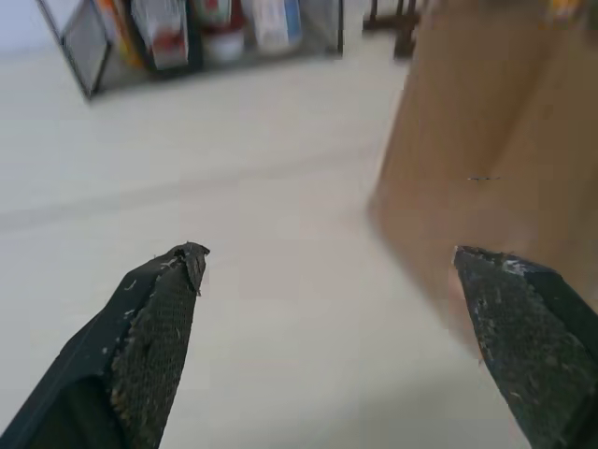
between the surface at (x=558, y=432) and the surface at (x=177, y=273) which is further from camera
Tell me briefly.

Farther: the surface at (x=177, y=273)

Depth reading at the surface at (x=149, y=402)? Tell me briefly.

About 68 mm from the camera.

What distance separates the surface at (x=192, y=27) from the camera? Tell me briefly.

Looks like 409 mm.

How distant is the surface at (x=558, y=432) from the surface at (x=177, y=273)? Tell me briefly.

I'd say 81 mm.

